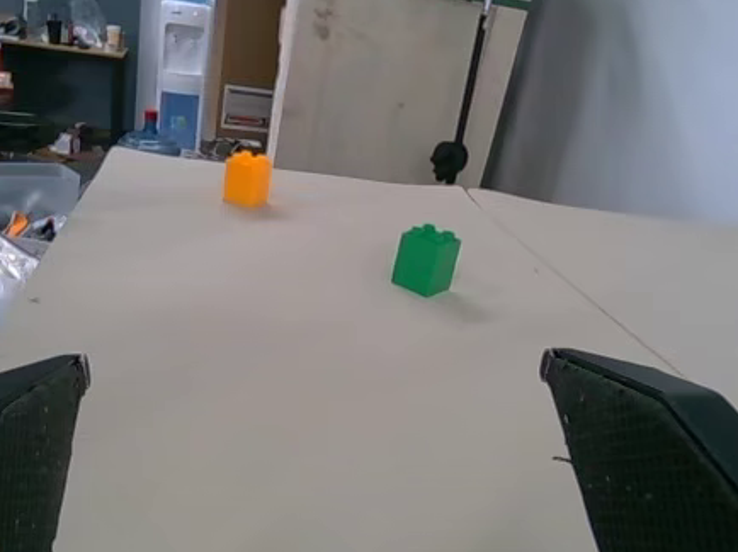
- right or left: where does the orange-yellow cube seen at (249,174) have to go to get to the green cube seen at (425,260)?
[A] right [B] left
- [A] right
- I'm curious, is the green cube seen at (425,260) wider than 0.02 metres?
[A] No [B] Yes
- [B] Yes
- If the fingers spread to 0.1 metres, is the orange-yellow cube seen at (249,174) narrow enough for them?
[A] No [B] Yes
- [B] Yes
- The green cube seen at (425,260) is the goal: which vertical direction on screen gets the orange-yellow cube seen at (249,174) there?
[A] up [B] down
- [B] down
